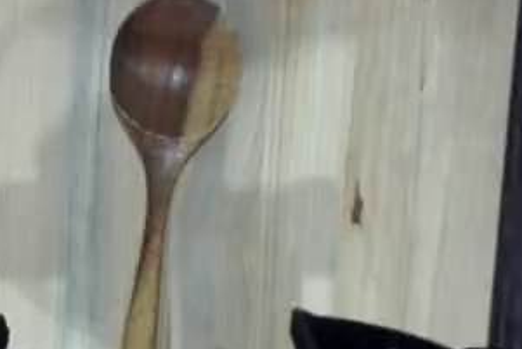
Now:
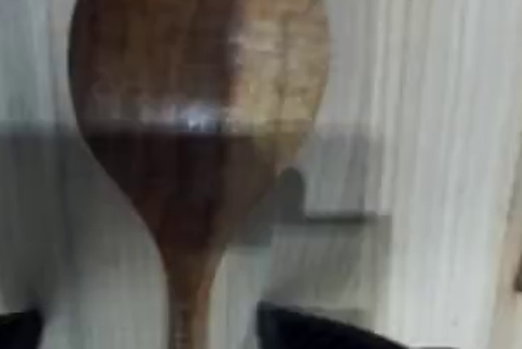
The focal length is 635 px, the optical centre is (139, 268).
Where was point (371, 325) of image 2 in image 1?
[268, 235]
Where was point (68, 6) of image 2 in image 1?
[114, 37]
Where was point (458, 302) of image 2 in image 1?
[319, 226]
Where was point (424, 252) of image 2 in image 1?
[298, 192]
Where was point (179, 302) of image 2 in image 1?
[154, 206]
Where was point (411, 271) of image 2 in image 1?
[291, 203]
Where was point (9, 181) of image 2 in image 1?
[69, 124]
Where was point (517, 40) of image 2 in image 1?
[344, 78]
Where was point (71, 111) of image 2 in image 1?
[108, 90]
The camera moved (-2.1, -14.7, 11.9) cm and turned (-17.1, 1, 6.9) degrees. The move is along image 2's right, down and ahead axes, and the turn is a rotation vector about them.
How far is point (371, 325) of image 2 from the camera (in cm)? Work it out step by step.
In image 1: (268, 235)
Lens distortion: small
Without the rotation = (268, 235) rotated by (17.1, -1, -6.9) degrees = (248, 21)
Shift in y = 21 - 325 = -304 px
Pixels from centre = 21 - 268 = -247 px
Depth = (focal length * move down - pixels from centre * move ahead) / shift = (635 * (-14.7) - (-247) * 11.9) / (-304) = (-9334.5 - (-2939.3)) / (-304) = -6395.2 / (-304) = 21.0 cm
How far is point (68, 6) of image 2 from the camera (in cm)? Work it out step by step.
In image 1: (114, 37)
Lens distortion: small
Without the rotation = (114, 37) rotated by (17.1, -1, -6.9) degrees = (52, -205)
Shift in y = -205 - 6 = -211 px
Pixels from centre = -205 - 268 = -473 px
Depth = (focal length * move down - pixels from centre * move ahead) / shift = (635 * (-14.7) - (-473) * 11.9) / (-211) = (-9334.5 - (-5628.7)) / (-211) = -3705.8 / (-211) = 17.6 cm
